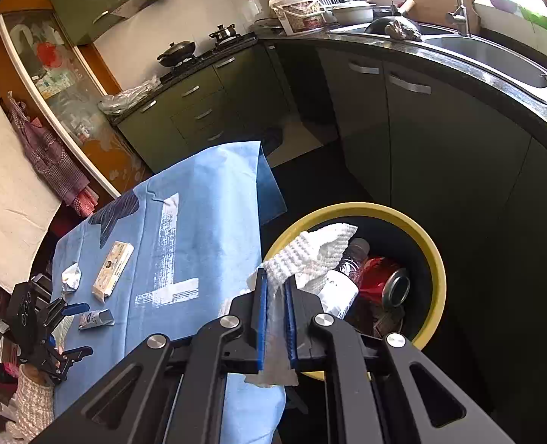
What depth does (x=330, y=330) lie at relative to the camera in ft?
0.230

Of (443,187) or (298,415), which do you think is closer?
(443,187)

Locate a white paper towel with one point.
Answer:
[311, 254]

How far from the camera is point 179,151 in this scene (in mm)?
1733

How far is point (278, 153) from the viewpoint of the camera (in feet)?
5.247

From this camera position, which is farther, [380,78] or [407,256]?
[380,78]

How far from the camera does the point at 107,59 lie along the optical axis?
1.309 metres

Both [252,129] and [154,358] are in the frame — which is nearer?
[154,358]

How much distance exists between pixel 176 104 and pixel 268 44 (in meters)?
0.794

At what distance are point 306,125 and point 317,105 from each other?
0.447 meters

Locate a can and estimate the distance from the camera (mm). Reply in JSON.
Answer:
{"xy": [398, 290], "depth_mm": 274}

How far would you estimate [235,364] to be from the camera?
64 mm

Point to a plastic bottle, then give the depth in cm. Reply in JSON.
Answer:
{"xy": [343, 285], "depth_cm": 26.4}

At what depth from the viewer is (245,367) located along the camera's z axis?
6.4 centimetres

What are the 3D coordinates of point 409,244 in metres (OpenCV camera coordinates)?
(0.176, 0.029, 0.265)

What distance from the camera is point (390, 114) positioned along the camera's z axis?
0.527 meters

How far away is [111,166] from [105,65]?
115.1cm

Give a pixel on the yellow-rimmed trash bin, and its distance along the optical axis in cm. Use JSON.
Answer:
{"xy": [348, 209], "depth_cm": 30.7}

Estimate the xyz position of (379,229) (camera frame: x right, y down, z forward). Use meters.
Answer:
(0.147, 0.011, 0.301)

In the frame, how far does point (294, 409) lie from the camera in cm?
63.1

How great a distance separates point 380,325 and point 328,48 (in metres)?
0.803
